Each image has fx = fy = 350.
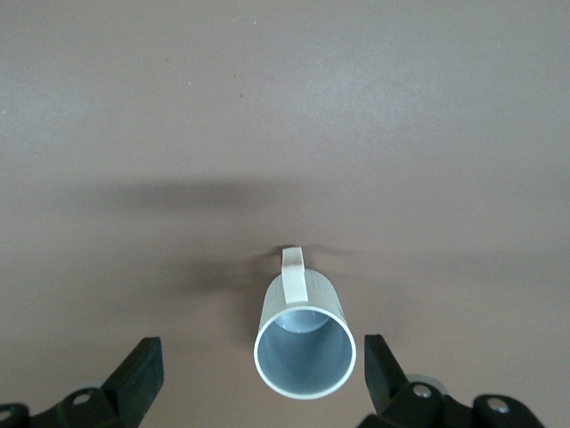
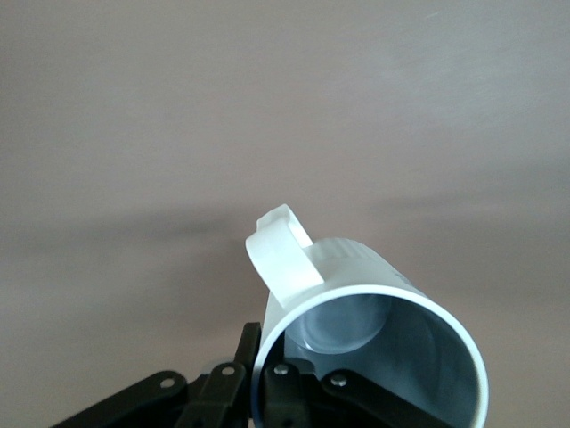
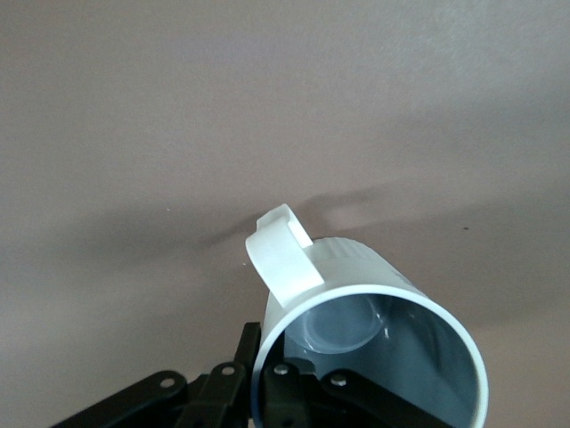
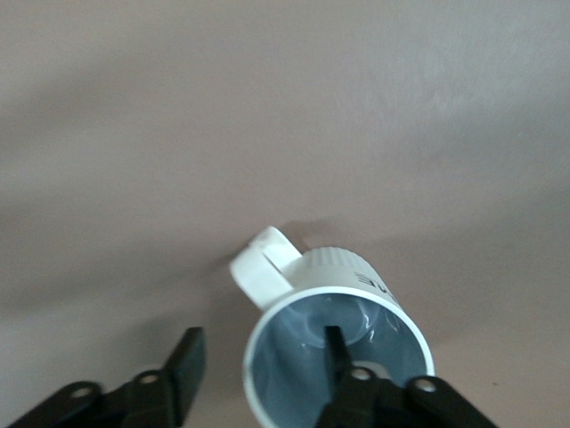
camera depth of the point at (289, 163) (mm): 237
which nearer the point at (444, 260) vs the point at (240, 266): point at (240, 266)
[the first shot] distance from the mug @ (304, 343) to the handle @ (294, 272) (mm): 104
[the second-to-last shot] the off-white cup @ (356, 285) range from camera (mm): 119
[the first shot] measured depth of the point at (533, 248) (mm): 346
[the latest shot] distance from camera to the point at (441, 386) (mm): 105
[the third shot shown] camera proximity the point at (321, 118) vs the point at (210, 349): point at (321, 118)
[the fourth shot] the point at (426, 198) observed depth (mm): 233
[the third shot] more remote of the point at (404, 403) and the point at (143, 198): point at (143, 198)
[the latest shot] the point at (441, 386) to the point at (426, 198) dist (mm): 151
